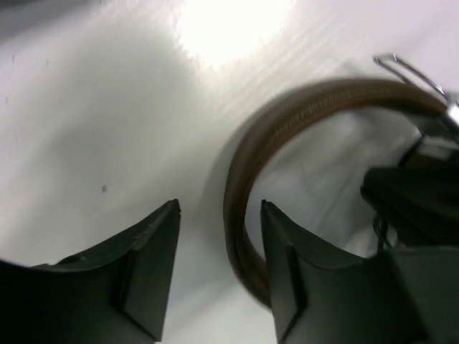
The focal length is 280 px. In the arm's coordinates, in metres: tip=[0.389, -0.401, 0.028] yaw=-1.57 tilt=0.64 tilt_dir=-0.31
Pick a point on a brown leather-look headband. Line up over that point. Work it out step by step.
Brown leather-look headband: pixel (314, 103)
Where the gripper would land: (219, 207)
Offset right in the picture ≈ 0.038 m
Offset up in the picture ≈ 0.054 m
Picture right, in the arm's axes = (cos(yaw), sin(yaw)) = (cos(-1.57), sin(-1.57)) = (0.001, -1.000)
Picture up, in the arm's axes = (-sin(yaw), cos(yaw)) = (1.000, 0.001)
Move = offset right × picture right + offset up × picture up = 0.038 × (0.001, -1.000) + 0.054 × (1.000, 0.001) = (0.054, -0.038) m
Target = tip + move = (0.389, -0.401) + (0.054, -0.038) = (0.443, -0.439) m
Distance to move = √(0.054² + (-0.038)²) = 0.066 m
Lined up already (within 0.02 m)? 0.066 ≥ 0.02, so no
